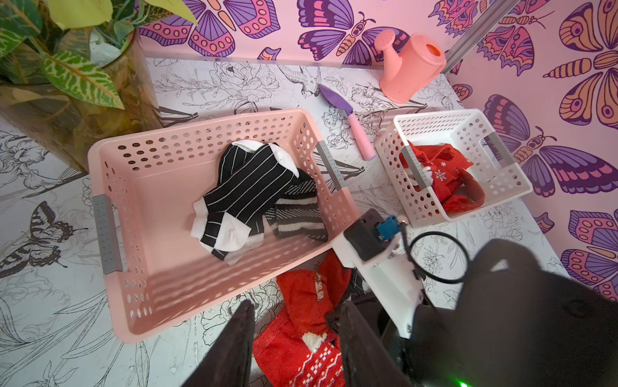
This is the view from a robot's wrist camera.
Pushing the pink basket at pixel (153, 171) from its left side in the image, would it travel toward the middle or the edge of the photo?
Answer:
The middle
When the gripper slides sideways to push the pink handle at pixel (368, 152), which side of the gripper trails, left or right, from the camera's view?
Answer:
Left
